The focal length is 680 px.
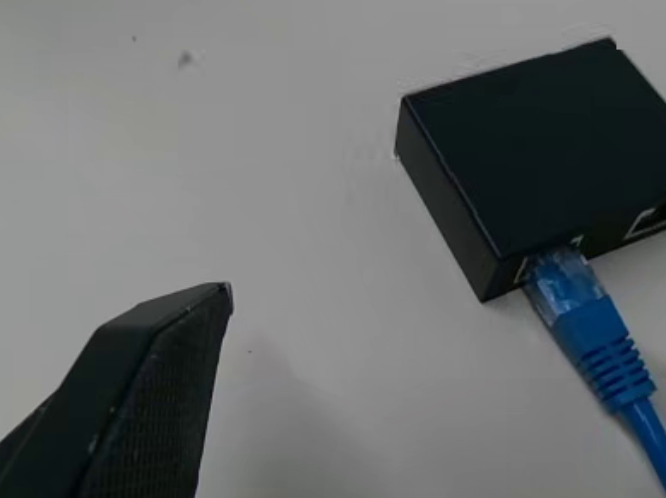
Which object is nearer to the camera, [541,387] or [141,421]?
[141,421]

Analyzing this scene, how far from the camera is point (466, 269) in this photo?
0.143 m

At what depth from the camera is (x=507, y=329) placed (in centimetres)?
14.0

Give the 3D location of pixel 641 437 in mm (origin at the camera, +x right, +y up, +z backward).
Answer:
(58, -35, -122)

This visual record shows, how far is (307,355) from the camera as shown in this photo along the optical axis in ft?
0.445

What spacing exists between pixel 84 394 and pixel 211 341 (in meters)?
0.028

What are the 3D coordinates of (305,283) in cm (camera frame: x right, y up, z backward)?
(-0.6, -0.7, -14.5)

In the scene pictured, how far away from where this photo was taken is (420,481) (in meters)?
0.122

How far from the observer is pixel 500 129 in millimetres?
138

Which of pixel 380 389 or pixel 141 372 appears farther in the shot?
pixel 380 389

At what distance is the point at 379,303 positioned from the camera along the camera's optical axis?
0.143 metres

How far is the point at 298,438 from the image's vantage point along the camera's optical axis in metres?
0.125

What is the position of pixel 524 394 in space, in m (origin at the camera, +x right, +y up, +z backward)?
(0.038, -0.029, -0.132)

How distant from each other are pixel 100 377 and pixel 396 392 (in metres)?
0.073

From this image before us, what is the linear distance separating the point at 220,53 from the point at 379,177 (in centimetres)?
5.7

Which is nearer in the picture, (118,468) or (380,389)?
(118,468)

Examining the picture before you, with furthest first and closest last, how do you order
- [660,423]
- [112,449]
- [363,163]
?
[363,163] → [660,423] → [112,449]

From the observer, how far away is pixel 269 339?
137 millimetres

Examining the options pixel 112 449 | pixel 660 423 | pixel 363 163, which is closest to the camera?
pixel 112 449

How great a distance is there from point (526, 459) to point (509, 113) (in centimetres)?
7.0

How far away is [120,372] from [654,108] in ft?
0.403

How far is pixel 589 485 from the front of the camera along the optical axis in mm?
123
